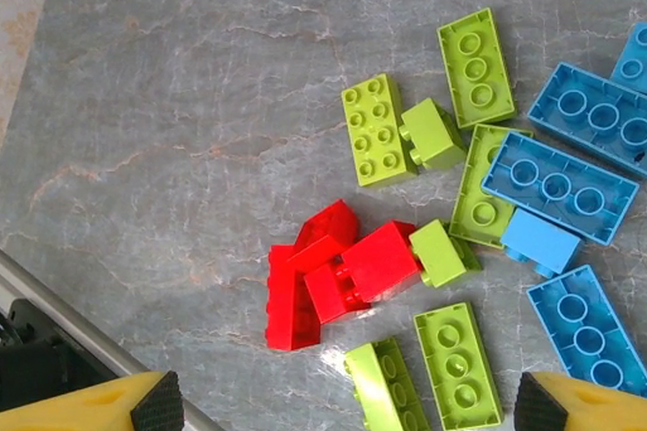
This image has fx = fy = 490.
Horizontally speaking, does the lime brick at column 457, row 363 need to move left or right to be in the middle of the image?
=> left
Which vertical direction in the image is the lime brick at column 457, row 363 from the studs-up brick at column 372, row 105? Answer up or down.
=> down
